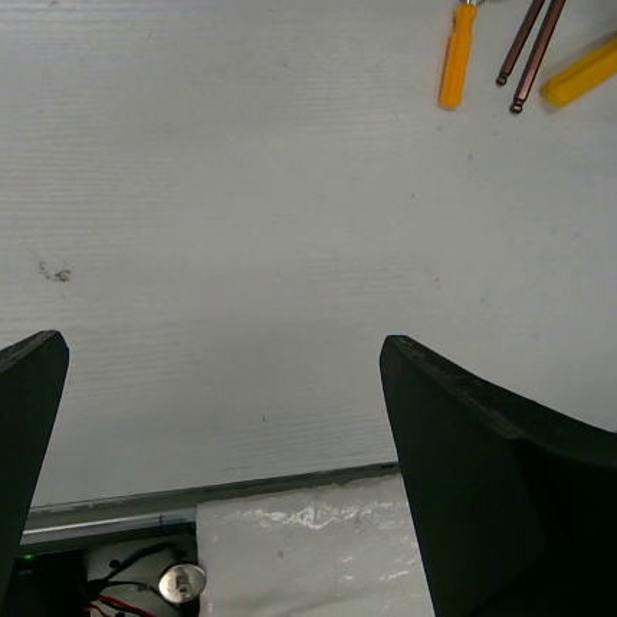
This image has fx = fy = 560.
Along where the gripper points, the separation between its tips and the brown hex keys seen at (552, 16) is 21.8 centimeters.
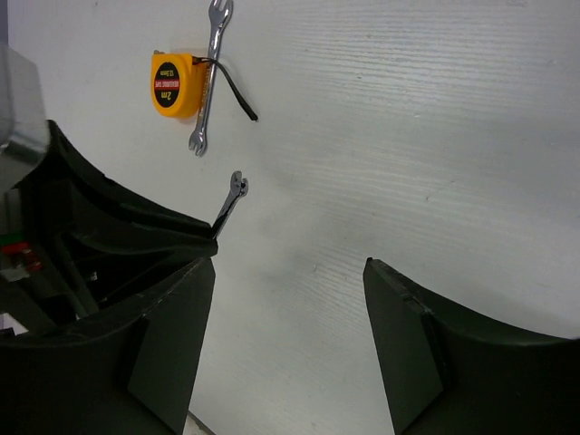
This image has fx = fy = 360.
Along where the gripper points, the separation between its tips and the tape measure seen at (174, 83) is 21.0 centimeters.
